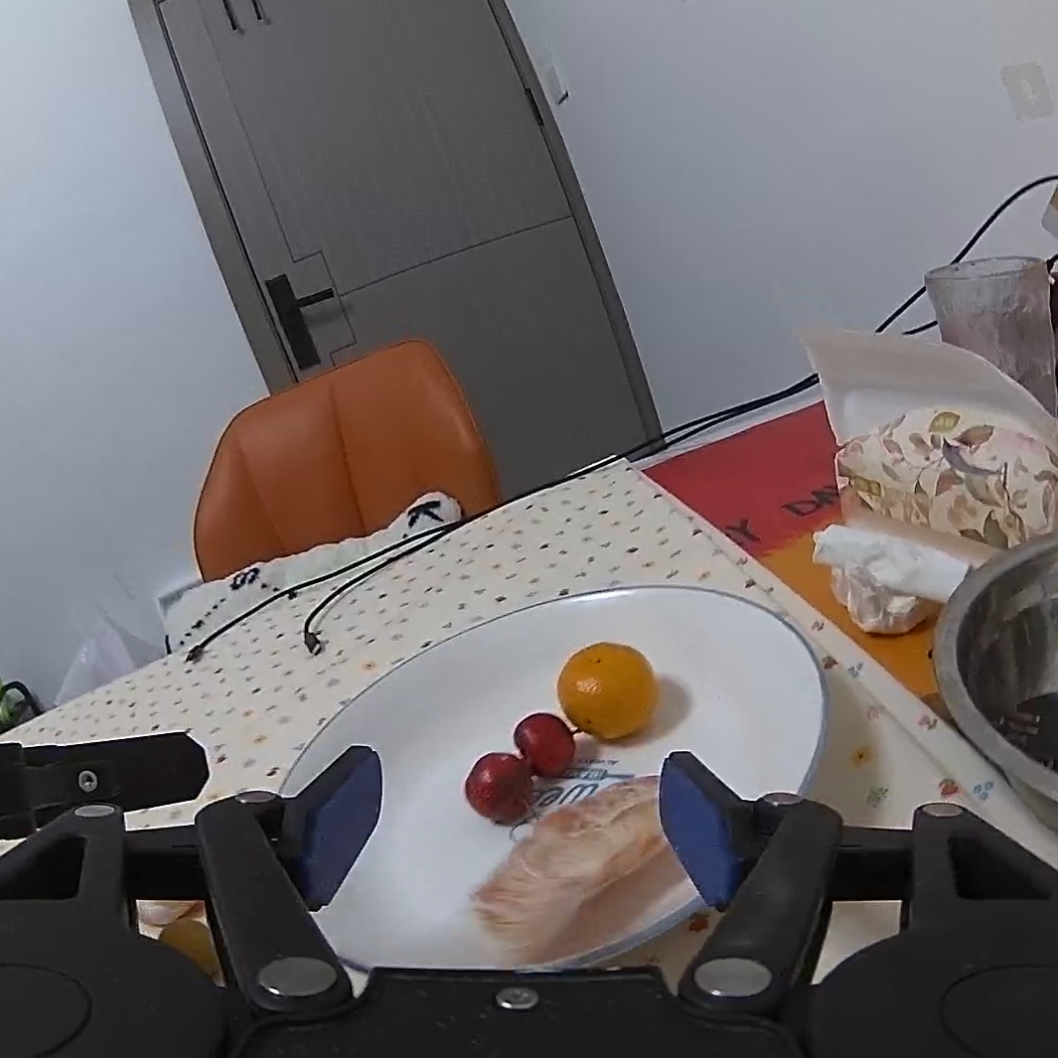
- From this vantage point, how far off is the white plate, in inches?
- 10.7 inches.
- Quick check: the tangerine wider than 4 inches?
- No.
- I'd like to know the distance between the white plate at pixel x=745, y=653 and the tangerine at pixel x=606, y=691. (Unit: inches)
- 2.2 inches.
